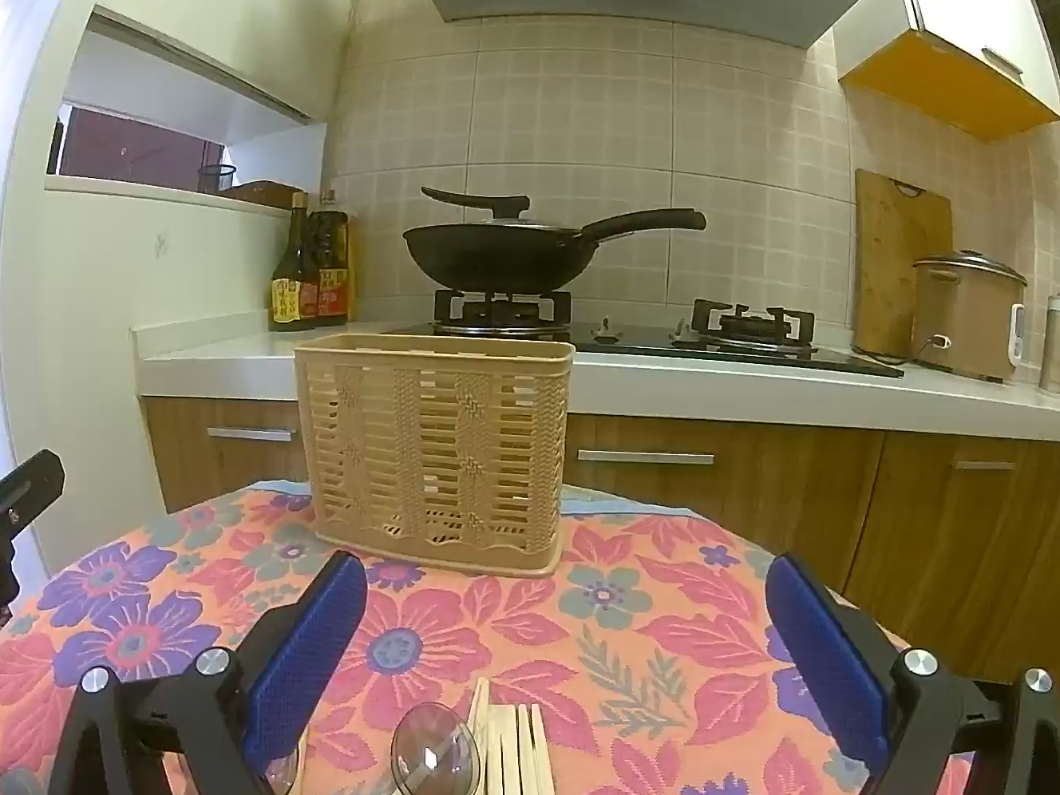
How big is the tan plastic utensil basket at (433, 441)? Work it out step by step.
Actual span ≈ 16.4 cm
Opposite edges: (420, 563), (435, 336)
Span in the image = sqrt((435 - 420)^2 + (563 - 336)^2) = 227 px
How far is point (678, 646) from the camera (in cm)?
25.5
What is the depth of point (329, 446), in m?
0.31
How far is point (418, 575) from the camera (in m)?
0.31
